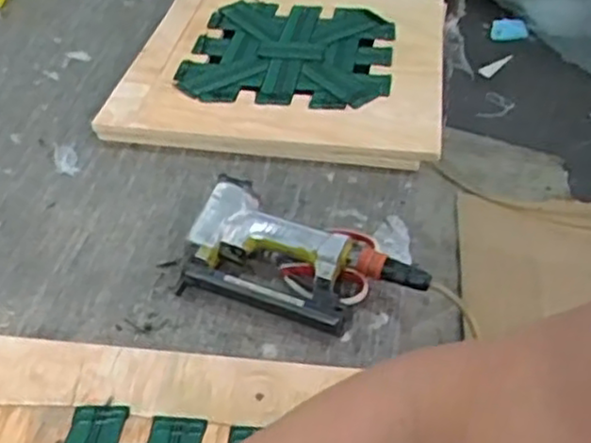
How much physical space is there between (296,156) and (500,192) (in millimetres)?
821

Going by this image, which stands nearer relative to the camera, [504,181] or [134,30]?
[134,30]

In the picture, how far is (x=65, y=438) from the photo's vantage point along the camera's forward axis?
2.060 feet

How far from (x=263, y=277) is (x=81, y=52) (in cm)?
54.4

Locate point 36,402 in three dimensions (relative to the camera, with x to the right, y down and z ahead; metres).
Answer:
(-0.232, 0.163, 0.655)

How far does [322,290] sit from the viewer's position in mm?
714

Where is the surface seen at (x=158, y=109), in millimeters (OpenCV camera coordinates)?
(-175, -143, 930)

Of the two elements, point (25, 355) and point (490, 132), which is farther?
point (490, 132)

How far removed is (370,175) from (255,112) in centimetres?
17.4

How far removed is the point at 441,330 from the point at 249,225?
687 mm

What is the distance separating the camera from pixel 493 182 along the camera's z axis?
63.15 inches

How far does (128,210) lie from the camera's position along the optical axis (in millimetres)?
850

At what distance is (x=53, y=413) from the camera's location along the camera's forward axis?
645 millimetres

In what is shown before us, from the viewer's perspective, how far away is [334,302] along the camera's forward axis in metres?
0.706

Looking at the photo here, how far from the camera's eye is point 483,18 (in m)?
2.082

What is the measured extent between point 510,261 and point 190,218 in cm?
80.6

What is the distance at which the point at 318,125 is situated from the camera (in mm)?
889

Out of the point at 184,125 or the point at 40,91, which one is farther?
the point at 40,91

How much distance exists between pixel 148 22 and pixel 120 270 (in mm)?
565

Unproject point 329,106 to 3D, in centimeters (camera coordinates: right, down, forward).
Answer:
(4.4, -14.8, 93.2)

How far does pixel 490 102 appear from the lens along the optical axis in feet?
5.876

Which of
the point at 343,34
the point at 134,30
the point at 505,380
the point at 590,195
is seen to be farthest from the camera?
the point at 590,195

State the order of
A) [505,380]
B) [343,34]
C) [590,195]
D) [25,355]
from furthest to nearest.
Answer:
[590,195] → [343,34] → [25,355] → [505,380]
